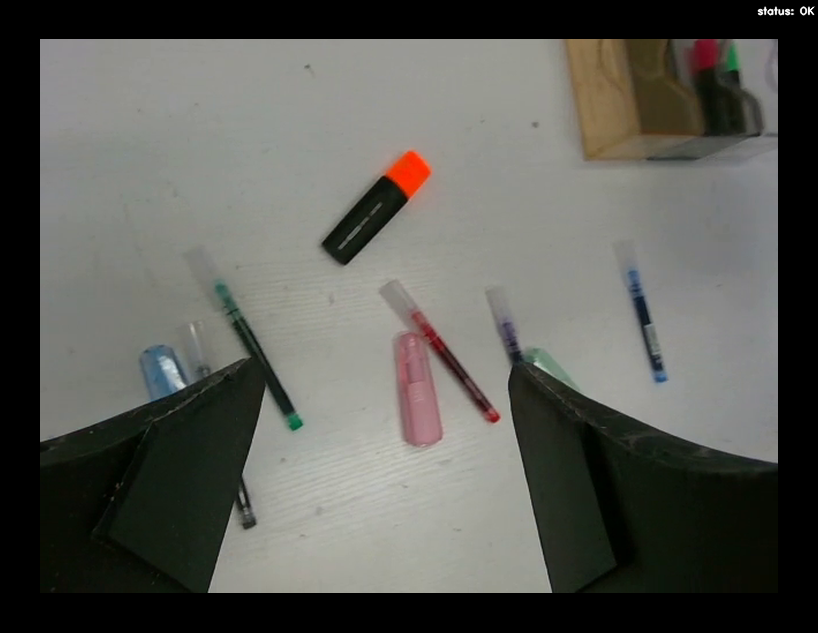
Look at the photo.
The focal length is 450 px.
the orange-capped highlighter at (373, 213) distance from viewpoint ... 34 centimeters.
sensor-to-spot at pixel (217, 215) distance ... 31 centimeters.
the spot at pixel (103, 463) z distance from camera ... 7 centimeters.
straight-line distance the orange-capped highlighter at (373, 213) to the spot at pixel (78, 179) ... 19 centimeters.
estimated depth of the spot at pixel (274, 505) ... 31 centimeters.
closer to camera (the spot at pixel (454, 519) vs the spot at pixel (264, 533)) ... The spot at pixel (264, 533).
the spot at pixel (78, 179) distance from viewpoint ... 29 centimeters.
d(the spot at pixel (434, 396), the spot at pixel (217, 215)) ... 21 centimeters.
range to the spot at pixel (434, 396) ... 35 centimeters.
